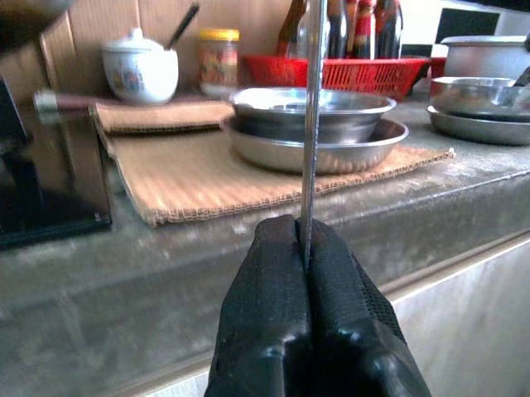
1. I'd like to know which is nearer the camera: the rod at <317, 47> or the bowl at <483, 98>.
the rod
2. 3.7 cm: is the yellow-capped jar at <218, 45> wider than that? Yes or no?
yes
3. 20 cm: is the white pot at <141, 69> wider than that? Yes or no?
no
4. From the image, estimate how long the yellow-capped jar at <218, 45> really is. No need to be exact.
12 cm
